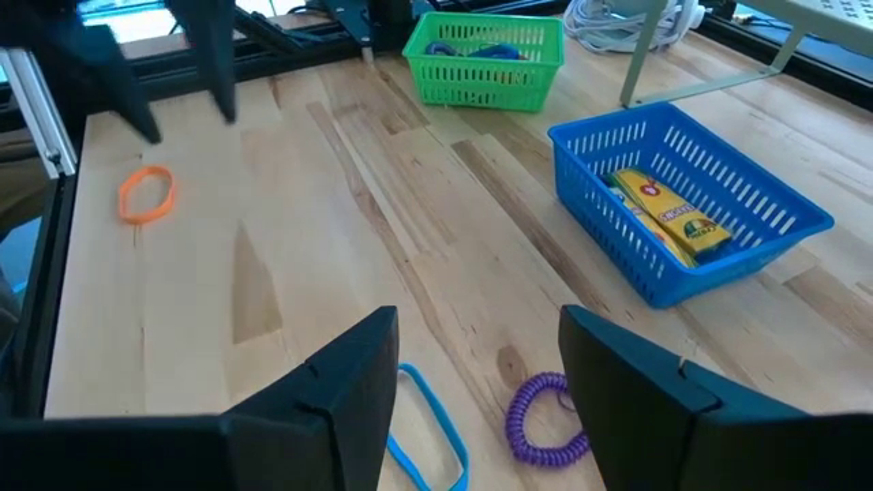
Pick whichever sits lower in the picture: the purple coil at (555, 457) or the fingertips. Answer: the purple coil at (555, 457)
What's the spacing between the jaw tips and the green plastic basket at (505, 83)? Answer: 36.8 centimeters
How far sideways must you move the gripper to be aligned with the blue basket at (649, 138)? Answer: 15.7 centimeters to the right
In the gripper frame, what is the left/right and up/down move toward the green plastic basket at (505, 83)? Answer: 4.7 centimeters to the right, 5.1 centimeters up
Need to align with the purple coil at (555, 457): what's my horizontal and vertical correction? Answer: 4.4 centimeters to the right, 12.1 centimeters down
